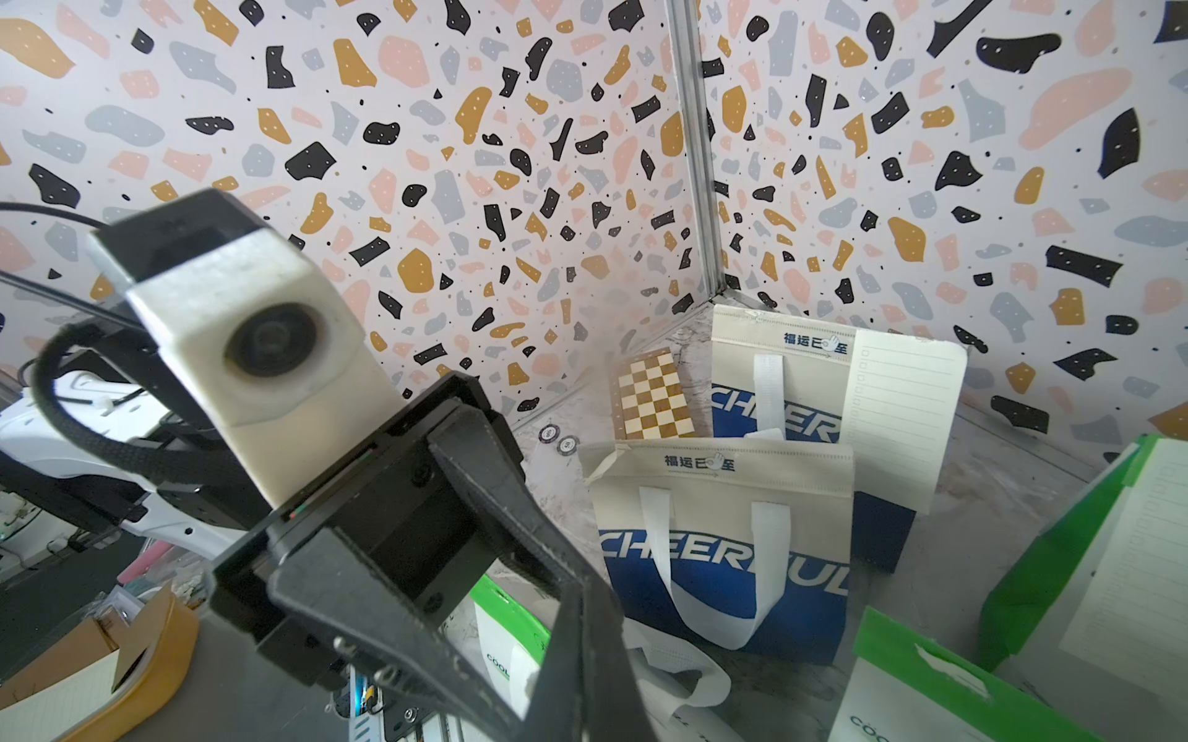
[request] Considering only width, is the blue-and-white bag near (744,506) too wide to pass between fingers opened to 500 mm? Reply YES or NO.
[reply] NO
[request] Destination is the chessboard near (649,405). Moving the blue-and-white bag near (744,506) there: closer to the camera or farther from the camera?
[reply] farther
